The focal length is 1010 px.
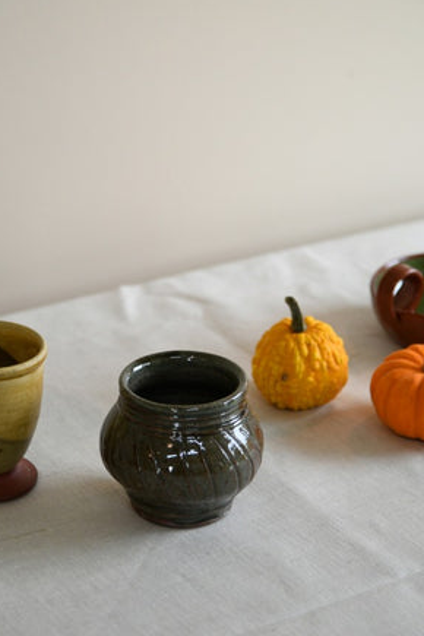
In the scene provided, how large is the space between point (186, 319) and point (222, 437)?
14.9 inches

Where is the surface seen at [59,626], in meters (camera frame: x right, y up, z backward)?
(-0.10, -0.19, -0.63)

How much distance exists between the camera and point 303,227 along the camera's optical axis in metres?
1.42

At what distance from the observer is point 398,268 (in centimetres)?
96

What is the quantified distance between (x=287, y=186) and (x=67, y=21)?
40 cm

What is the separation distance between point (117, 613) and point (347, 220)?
91 cm

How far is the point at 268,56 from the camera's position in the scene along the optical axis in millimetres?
1275

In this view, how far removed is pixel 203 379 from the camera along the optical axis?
2.45 feet

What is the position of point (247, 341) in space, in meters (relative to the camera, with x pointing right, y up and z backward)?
(0.04, -0.02, -1.02)

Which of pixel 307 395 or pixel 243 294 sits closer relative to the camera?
pixel 307 395

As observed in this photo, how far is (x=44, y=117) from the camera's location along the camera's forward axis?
3.77ft

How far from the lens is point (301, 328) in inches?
34.6

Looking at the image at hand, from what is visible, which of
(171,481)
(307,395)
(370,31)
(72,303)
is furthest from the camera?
(370,31)

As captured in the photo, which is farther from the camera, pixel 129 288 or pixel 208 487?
pixel 129 288

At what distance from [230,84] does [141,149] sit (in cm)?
14

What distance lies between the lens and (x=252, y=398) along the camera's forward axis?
92cm

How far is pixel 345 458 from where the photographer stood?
826mm

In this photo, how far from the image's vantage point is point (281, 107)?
1.32 meters

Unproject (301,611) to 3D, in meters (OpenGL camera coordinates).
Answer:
(0.06, -0.19, -0.65)

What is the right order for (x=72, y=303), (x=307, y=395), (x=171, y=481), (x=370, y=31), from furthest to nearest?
(x=370, y=31), (x=72, y=303), (x=307, y=395), (x=171, y=481)

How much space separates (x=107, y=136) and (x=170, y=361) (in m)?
0.53

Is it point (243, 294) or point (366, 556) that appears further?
point (243, 294)

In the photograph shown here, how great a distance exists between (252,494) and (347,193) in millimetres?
747
